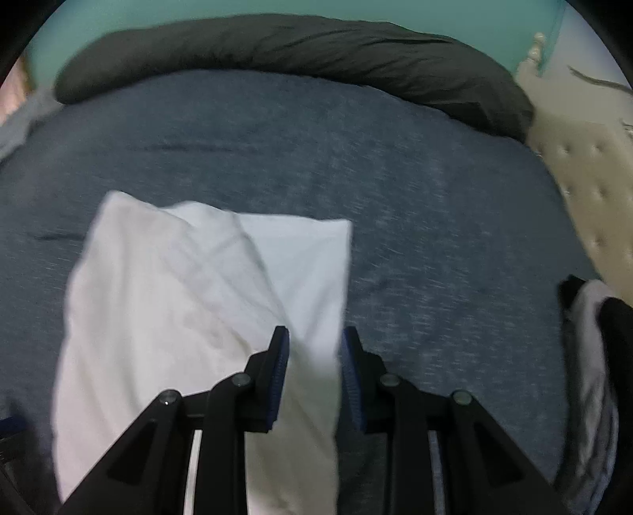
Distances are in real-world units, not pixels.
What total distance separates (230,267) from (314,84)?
555 millimetres

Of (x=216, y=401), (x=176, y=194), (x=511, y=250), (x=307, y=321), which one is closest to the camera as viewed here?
(x=216, y=401)

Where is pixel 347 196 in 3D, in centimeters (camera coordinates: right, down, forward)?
(3.6, -8.8, 26.9)

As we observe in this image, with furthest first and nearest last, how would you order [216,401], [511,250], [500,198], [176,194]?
[500,198], [511,250], [176,194], [216,401]

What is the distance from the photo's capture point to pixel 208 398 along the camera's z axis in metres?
0.07

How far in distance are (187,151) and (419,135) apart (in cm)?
42.8

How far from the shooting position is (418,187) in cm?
31.0

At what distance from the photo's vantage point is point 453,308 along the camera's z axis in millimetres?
221

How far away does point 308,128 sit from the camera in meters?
0.34

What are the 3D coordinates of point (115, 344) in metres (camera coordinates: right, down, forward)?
(-0.163, 0.058, 0.143)

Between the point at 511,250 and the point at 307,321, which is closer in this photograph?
the point at 307,321

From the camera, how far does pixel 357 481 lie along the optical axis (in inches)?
5.23

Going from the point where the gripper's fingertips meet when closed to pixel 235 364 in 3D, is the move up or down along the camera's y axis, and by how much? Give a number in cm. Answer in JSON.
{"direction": "down", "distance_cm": 2.5}

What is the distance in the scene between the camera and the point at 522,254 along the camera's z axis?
29.8 centimetres

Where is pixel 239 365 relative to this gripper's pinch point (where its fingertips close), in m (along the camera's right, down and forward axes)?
(-0.053, 0.025, 0.022)

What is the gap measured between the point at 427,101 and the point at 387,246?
0.58 meters

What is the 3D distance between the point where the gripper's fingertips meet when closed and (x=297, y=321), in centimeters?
4.8

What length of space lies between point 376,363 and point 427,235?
0.22m

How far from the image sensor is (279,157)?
28.8 centimetres

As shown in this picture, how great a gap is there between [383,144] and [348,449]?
0.41 meters

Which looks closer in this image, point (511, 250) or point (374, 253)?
point (374, 253)

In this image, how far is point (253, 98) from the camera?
1.266 ft

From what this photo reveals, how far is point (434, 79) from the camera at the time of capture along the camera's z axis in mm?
454

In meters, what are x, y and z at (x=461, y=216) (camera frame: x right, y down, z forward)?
(0.211, -0.081, 0.301)

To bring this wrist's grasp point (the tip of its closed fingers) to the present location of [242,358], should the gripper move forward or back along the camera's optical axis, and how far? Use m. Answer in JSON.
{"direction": "forward", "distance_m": 0.024}

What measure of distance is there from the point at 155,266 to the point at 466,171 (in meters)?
0.51
